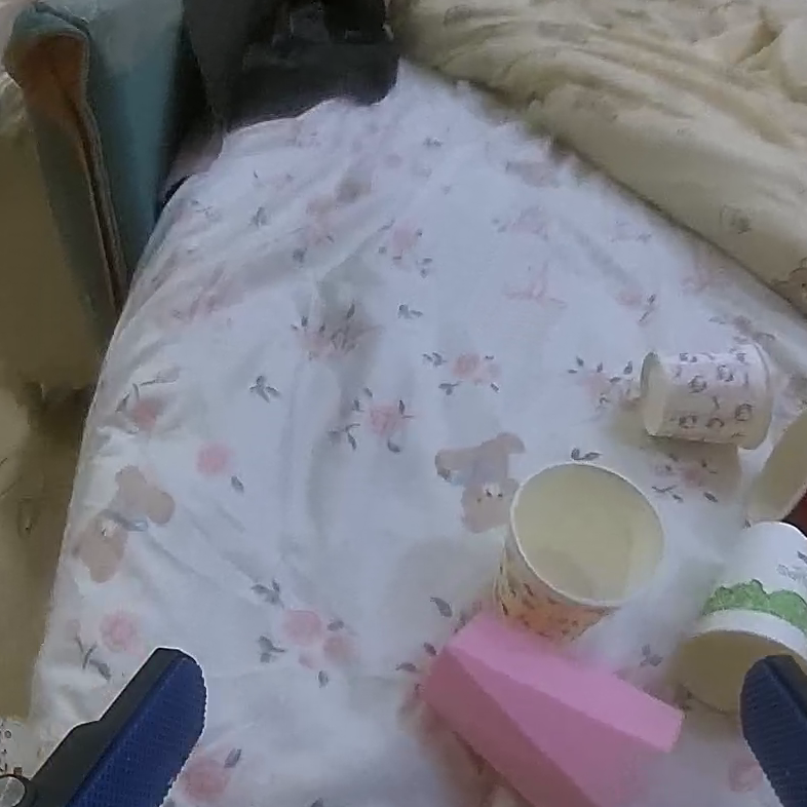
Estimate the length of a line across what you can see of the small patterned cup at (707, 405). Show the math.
Actual span ~ 5.4 cm
Edge pixels: (707, 353), (707, 444)
Span in the image = 444 - 353 = 91 px
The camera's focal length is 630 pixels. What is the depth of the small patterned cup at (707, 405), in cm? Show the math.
Distance = focal length * actual span / span in the image = 630 * 5.4 / 91 = 37.4 cm
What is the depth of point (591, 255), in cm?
48.8
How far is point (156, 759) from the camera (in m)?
0.09
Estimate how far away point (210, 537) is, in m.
0.28
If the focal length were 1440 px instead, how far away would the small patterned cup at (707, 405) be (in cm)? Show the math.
Distance = focal length * actual span / span in the image = 1440 * 5.4 / 91 = 85.5 cm
